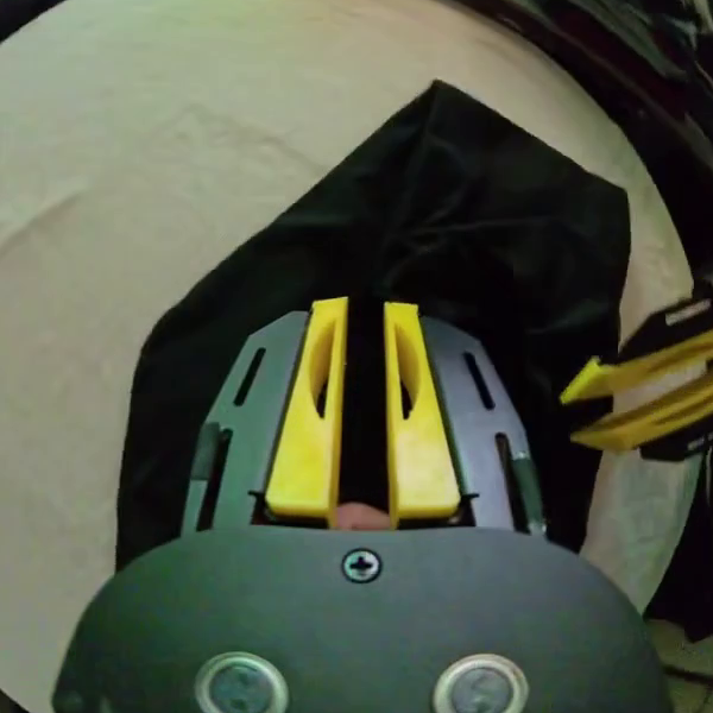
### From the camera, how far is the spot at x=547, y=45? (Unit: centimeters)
38.3 cm.

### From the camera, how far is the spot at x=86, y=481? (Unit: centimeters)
15.9 cm.

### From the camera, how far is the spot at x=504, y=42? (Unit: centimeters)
36.3 cm.

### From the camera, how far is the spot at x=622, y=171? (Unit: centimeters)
35.5 cm.

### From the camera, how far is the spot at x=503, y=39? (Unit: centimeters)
36.6 cm.

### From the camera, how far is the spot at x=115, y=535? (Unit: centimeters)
15.8 cm.

